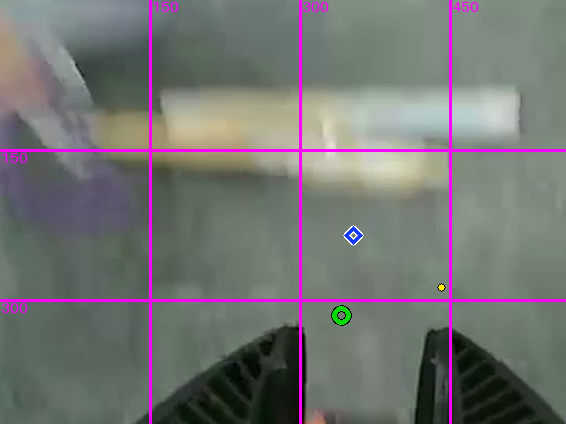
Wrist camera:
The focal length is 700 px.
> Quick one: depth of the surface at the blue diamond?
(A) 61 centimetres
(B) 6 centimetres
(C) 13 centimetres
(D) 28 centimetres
D
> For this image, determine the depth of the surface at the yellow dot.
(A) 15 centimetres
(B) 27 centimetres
B
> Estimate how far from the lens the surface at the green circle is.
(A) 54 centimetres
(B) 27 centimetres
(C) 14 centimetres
B
